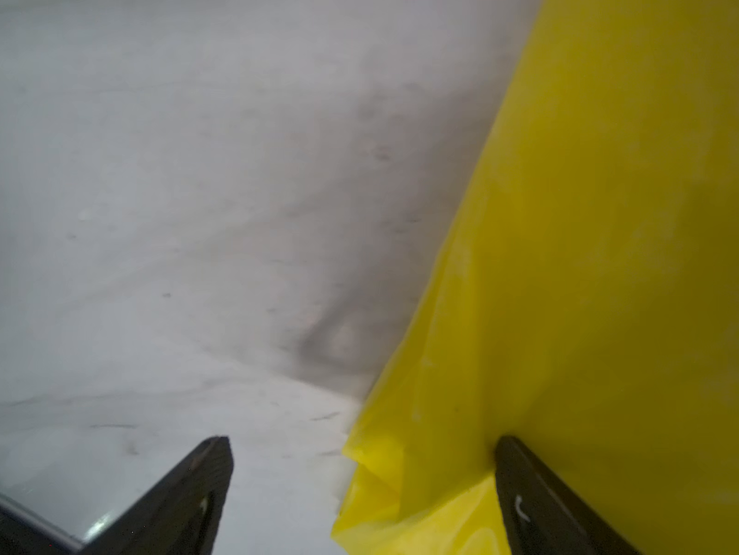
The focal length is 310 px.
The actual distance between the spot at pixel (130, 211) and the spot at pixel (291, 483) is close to 118 millimeters.
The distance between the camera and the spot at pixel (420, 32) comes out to 73 millimeters.
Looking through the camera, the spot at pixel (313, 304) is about 102 millimeters away.
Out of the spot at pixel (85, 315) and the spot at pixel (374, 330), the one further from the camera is the spot at pixel (85, 315).
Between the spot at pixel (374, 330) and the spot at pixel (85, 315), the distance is 133 millimeters.
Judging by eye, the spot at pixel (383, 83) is 78 millimeters from the camera.
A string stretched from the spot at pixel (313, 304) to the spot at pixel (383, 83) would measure 62 millimeters.
